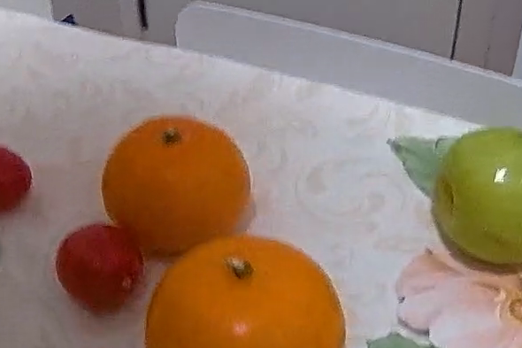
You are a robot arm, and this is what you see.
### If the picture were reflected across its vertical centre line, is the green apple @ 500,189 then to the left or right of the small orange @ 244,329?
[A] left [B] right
A

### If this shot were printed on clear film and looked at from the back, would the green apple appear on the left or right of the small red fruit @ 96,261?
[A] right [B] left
B

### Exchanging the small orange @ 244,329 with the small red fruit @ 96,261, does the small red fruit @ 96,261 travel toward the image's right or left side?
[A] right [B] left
A

